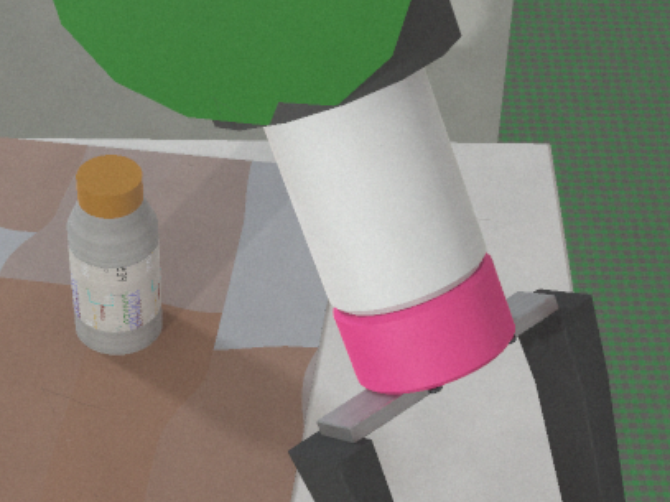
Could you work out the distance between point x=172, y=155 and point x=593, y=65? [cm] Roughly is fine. about 173cm
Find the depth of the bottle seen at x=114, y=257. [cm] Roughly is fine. about 86cm
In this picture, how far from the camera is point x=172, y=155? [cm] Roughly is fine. about 101cm
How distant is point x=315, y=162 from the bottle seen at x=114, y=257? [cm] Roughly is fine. about 28cm
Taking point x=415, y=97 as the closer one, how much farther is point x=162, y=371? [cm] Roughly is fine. about 29cm
